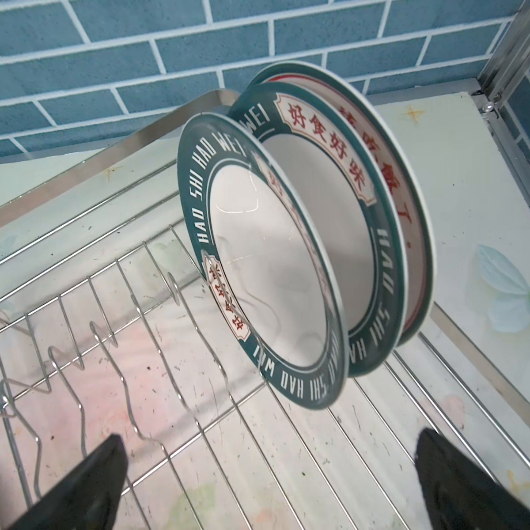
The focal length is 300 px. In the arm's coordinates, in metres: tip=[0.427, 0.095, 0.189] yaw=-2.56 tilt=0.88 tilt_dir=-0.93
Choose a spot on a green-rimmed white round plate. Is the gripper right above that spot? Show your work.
Green-rimmed white round plate: at (323, 157)
Going straight down, the gripper lands at: (279, 428)
Gap right in the picture ≈ 0.031 m
Gap up in the picture ≈ 0.125 m
Picture right, in the arm's axes = (cos(yaw), sin(yaw)) = (cos(-2.56), sin(-2.56)) = (-0.836, -0.549)
Picture up, in the arm's axes = (-sin(yaw), cos(yaw)) = (0.549, -0.836)
Move = gap right * picture right + gap up * picture up = 0.031 * (-0.836, -0.549) + 0.125 * (0.549, -0.836) = (0.043, -0.122) m
Target = tip + move = (0.427, 0.095) + (0.043, -0.122) = (0.470, -0.027) m
Distance to move = sqrt(0.043^2 + (-0.122)^2) = 0.129 m
Lined up (within 0.02 m)? 0.129 >= 0.02, so no
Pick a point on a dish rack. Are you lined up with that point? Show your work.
Dish rack: at (85, 346)
Going straight down, the gripper lands at: (279, 428)
Gap right in the picture ≈ -0.184 m
Gap up in the picture ≈ 0.067 m
Picture right, in the arm's axes = (cos(yaw), sin(yaw)) = (cos(-2.56), sin(-2.56)) = (-0.836, -0.549)
Picture up, in the arm's axes = (-sin(yaw), cos(yaw)) = (0.549, -0.836)
Move = gap right * picture right + gap up * picture up = -0.184 * (-0.836, -0.549) + 0.067 * (0.549, -0.836) = (0.191, 0.045) m
Target = tip + move = (0.427, 0.095) + (0.191, 0.045) = (0.618, 0.140) m
Distance to move = sqrt(0.191^2 + 0.045^2) = 0.196 m
Lined up (within 0.02 m)? 0.196 >= 0.02, so no
